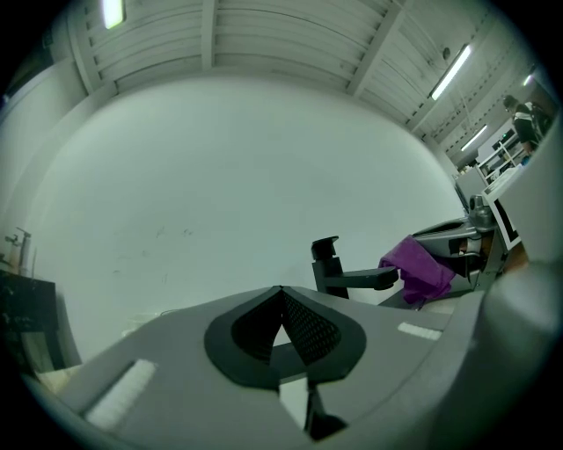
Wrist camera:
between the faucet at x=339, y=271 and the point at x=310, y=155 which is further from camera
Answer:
The point at x=310, y=155.
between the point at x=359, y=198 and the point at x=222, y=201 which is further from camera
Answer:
The point at x=359, y=198.
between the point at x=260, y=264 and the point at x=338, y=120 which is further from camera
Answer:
The point at x=338, y=120.
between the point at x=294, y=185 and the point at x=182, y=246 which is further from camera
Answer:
The point at x=294, y=185.
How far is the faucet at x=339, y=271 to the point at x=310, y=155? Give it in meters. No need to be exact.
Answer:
0.39 m.
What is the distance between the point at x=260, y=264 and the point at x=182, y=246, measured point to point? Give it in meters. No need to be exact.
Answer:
0.17 m.
